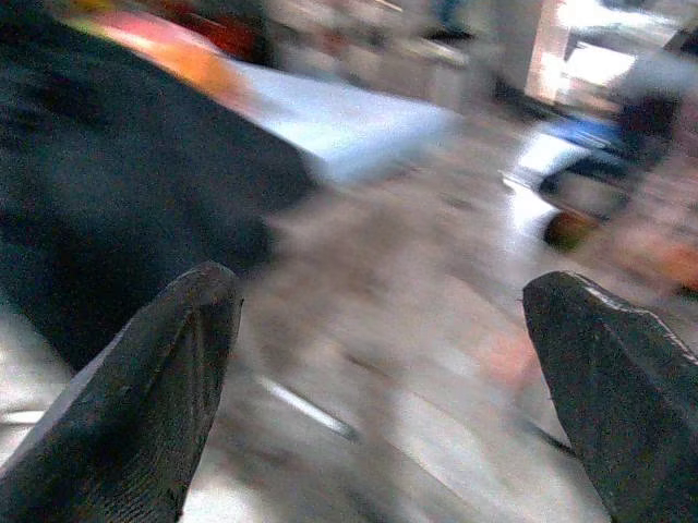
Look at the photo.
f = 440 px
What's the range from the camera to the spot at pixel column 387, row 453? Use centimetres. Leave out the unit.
93.7
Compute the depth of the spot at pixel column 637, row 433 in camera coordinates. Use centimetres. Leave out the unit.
6.6
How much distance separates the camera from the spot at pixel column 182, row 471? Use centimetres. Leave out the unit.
7.3
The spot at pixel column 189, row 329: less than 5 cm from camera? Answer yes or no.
No
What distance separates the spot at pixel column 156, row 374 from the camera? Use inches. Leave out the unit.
2.4
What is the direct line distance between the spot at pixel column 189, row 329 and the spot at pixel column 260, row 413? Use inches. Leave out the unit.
39.8
